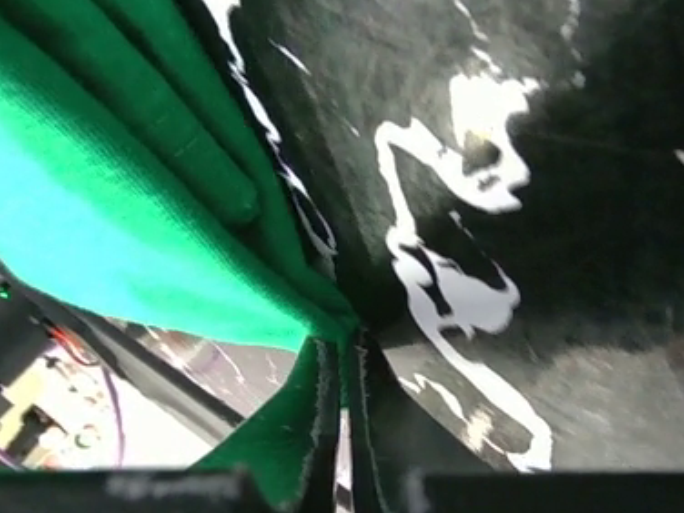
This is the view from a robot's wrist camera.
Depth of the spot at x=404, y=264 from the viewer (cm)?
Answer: Estimated at 11 cm.
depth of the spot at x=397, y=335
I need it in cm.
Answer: Close to 14 cm.
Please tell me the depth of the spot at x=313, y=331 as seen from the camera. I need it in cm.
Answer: Its depth is about 13 cm.
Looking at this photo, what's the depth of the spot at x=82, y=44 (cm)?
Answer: I'd say 9 cm.
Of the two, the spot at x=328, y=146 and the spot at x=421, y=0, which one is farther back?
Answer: The spot at x=328, y=146, by depth.
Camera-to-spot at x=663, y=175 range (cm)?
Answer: 7 cm from the camera.
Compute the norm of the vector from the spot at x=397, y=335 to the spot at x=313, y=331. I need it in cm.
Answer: Around 2 cm.
